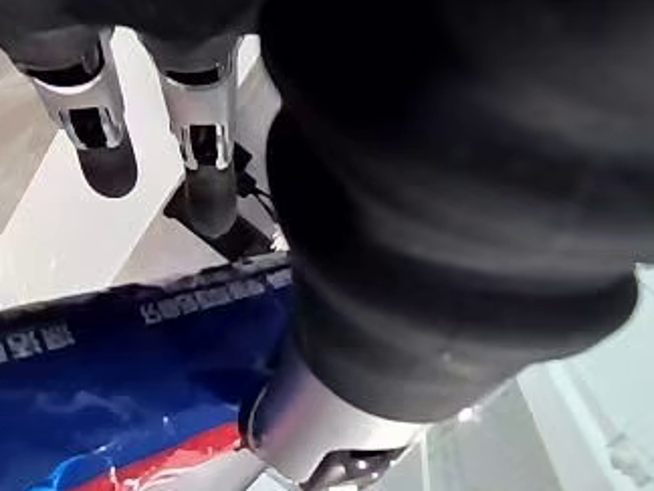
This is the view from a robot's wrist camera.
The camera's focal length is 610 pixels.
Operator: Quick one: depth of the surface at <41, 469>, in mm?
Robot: about 93 millimetres
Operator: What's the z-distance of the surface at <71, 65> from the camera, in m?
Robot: about 0.137 metres
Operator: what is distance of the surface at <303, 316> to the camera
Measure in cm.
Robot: about 8.2 centimetres
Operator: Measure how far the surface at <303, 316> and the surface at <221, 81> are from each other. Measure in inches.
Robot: about 3.5 inches
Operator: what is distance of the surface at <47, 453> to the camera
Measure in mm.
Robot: about 94 millimetres
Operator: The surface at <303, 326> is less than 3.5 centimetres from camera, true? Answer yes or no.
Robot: no
